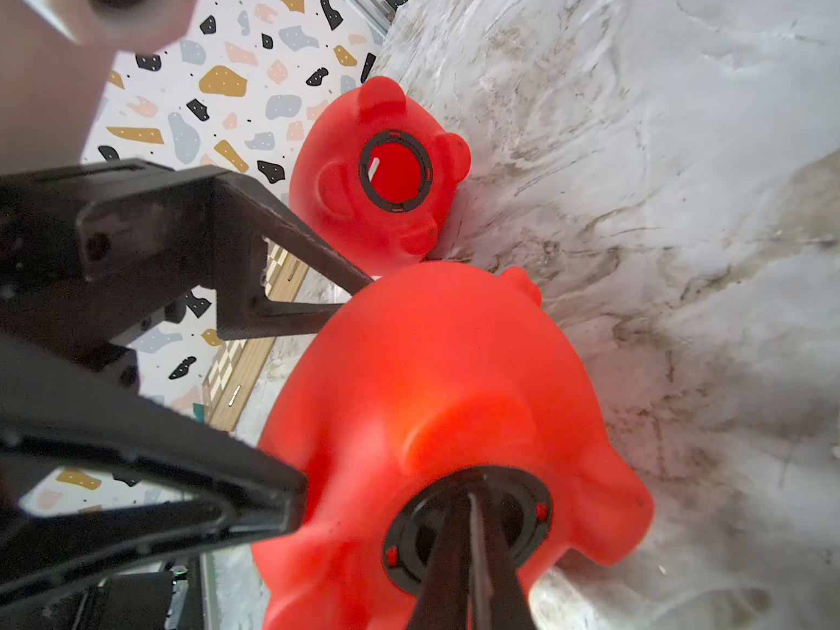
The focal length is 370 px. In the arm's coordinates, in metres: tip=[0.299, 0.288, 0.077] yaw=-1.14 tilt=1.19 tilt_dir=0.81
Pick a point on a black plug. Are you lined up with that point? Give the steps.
Black plug: at (527, 519)
Spot straight below the gripper: (472, 509)
Error right in the picture: about 0.013 m
Error up in the picture: about -0.003 m
Picture right, in the arm's axes = (cos(yaw), sin(yaw)) = (cos(-1.14), sin(-1.14)) = (0.418, -0.909)
Picture up, in the arm's axes = (-sin(yaw), cos(yaw)) = (0.909, 0.418)
Move = error right * picture right + error up * picture up = 0.013 * (0.418, -0.909) + (-0.003) * (0.909, 0.418) = (0.003, -0.013) m
Target = tip + move = (0.299, 0.288) + (0.003, -0.013) = (0.302, 0.275) m
Length of the move = sqrt(0.003^2 + (-0.013)^2) = 0.013 m
Lined up (within 0.02 m)? 0.013 < 0.02, so yes
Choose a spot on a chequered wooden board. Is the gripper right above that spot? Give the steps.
Chequered wooden board: at (248, 367)
Spot straight below the gripper: (472, 509)
Error right in the picture: about -0.404 m
Error up in the picture: about 0.165 m
Picture right, in the arm's axes = (cos(yaw), sin(yaw)) = (cos(-1.14), sin(-1.14)) = (0.418, -0.909)
Picture up, in the arm's axes = (-sin(yaw), cos(yaw)) = (0.909, 0.418)
Move = error right * picture right + error up * picture up = -0.404 * (0.418, -0.909) + 0.165 * (0.909, 0.418) = (-0.019, 0.436) m
Target = tip + move = (0.299, 0.288) + (-0.019, 0.436) = (0.280, 0.724) m
Length of the move = sqrt((-0.019)^2 + 0.436^2) = 0.436 m
Lined up (within 0.02 m)? 0.436 >= 0.02, so no
